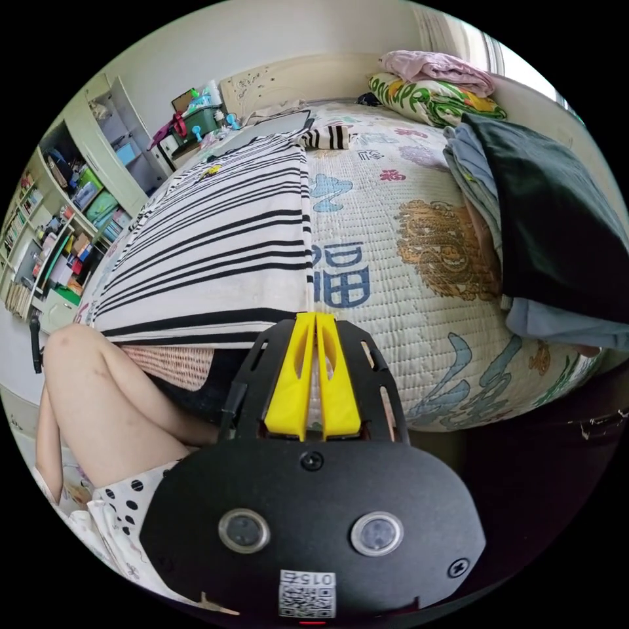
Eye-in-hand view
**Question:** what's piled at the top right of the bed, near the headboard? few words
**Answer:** folded bedding, pink and green-patterned

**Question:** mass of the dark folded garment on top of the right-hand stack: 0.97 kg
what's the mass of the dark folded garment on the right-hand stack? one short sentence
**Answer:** The dark folded garment's mass is 0.97 kg.

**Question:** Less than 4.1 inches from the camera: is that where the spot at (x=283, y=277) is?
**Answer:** nope

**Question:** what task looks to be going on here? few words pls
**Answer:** folding clothes on a bed

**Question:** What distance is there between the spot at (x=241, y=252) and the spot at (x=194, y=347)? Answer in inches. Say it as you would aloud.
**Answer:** seven inches

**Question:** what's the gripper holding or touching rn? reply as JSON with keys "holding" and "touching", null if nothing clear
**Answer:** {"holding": null, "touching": "striped garment"}

